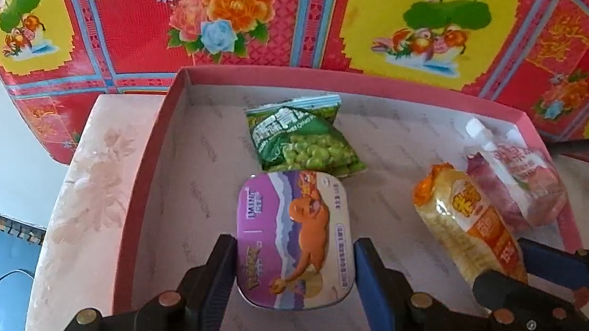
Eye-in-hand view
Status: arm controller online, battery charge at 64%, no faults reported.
Compared to 3.4 inches, is the purple rounded tin at x=291, y=239 wider? Yes or no? no
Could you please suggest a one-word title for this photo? Snacks
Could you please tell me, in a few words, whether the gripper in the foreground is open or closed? Partly open, around a tin
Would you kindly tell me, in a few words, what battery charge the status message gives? 64%
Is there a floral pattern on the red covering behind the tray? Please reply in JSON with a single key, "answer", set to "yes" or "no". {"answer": "yes"}
